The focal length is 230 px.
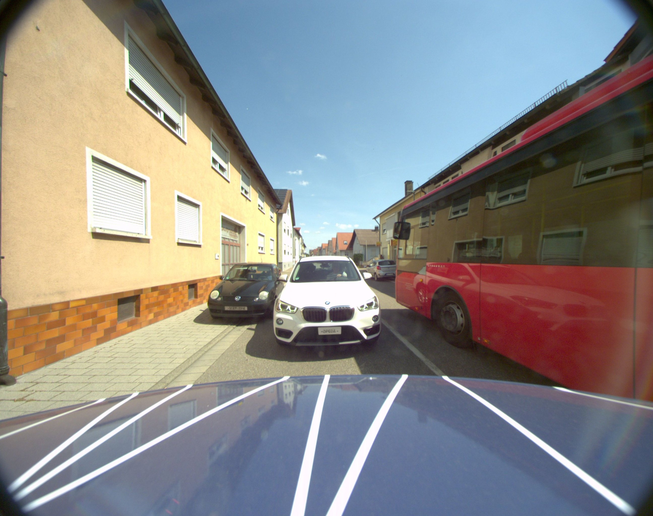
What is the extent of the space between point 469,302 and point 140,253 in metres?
6.47

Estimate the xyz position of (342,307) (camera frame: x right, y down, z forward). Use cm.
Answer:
(23, 73, 362)

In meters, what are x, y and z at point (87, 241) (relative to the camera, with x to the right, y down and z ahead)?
(-4.01, -0.32, 3.83)

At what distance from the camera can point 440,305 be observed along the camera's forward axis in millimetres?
4171

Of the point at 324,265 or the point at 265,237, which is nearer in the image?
the point at 324,265

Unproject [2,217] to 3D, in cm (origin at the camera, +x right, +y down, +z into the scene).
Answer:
(-402, -53, 284)

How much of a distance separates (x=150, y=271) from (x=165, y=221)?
1.38 meters

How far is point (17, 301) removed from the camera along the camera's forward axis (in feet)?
9.70

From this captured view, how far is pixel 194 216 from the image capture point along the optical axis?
24.3 feet

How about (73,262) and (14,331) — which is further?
(73,262)

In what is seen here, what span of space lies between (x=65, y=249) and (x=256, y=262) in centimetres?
1132

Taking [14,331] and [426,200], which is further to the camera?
[426,200]

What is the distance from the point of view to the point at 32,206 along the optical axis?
312 centimetres

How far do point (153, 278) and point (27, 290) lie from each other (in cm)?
238

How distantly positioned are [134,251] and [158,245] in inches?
30.2

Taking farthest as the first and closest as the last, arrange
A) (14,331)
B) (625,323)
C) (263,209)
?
(263,209) > (14,331) > (625,323)

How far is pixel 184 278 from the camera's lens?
22.0 ft

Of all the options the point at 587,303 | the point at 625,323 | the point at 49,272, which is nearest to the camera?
the point at 625,323

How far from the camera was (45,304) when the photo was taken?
326 centimetres

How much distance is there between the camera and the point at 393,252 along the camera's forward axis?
81.2 ft

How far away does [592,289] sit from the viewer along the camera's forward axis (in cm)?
191

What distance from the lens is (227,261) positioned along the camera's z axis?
10643 millimetres

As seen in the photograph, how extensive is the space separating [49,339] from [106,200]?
2.48m
